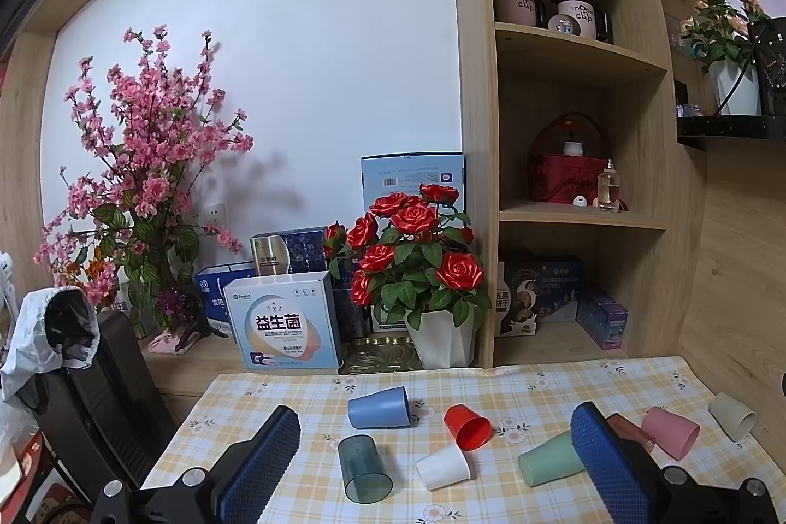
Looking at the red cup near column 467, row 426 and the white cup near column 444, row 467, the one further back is the red cup.
